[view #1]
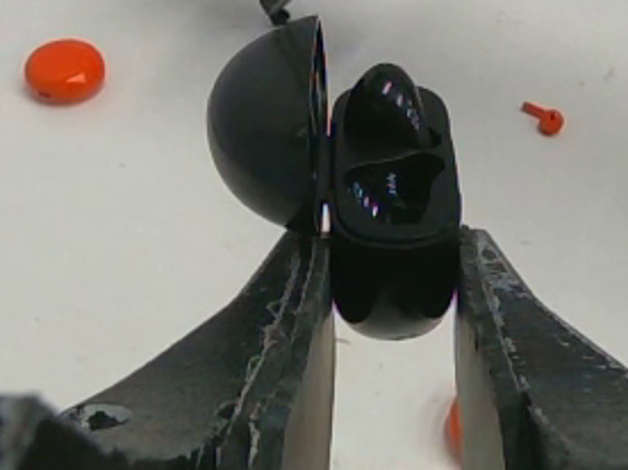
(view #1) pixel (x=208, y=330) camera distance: 4 inches
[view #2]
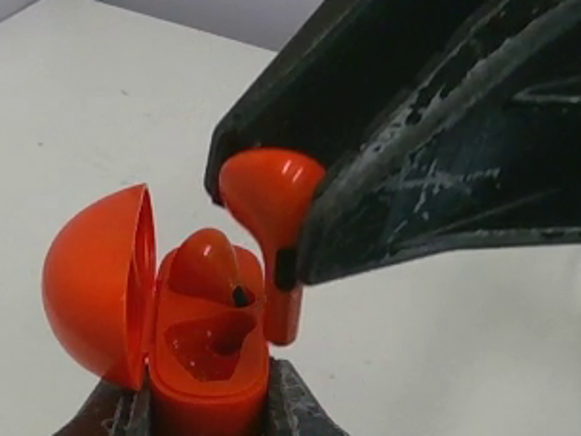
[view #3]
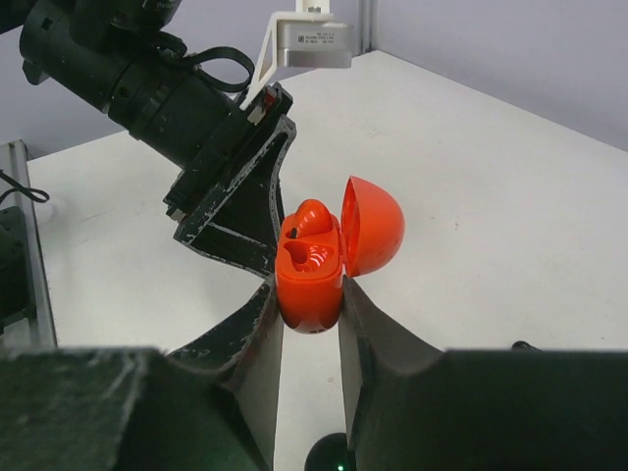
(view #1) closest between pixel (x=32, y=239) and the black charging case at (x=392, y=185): the black charging case at (x=392, y=185)
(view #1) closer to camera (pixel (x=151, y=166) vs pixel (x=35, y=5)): pixel (x=151, y=166)
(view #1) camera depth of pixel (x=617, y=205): 21 inches
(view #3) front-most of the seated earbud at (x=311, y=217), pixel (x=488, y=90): the seated earbud at (x=311, y=217)
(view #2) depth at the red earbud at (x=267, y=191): 4 inches
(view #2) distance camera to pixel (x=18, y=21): 33 inches
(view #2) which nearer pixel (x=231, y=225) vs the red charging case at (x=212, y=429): the red charging case at (x=212, y=429)
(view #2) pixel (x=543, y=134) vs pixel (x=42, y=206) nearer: pixel (x=543, y=134)
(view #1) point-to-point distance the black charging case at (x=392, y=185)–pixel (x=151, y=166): 17 inches
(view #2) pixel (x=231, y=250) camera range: 6 inches
